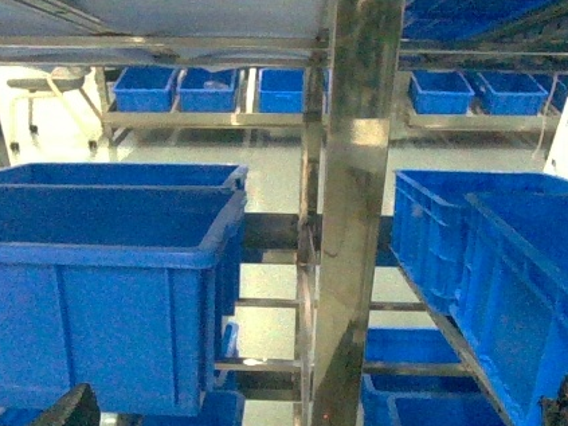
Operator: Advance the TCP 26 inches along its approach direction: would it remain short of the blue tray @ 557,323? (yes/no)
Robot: No.
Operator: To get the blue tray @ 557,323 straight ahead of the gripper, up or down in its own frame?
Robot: Down.
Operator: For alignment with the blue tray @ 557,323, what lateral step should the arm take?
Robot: 8.6 inches to the right.
